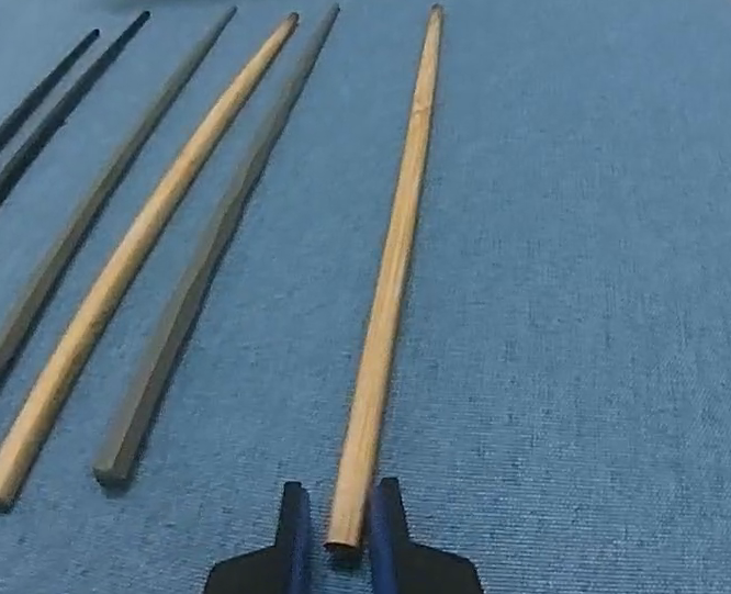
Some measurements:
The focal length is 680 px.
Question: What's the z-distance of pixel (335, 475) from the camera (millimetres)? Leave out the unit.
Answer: 132

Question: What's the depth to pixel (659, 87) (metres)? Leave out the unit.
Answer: 0.230

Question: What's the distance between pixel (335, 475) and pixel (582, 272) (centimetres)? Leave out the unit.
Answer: 8.2

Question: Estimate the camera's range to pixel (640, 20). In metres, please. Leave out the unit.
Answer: 0.273

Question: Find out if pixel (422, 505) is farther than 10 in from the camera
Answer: no

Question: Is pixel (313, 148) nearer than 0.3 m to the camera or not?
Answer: yes

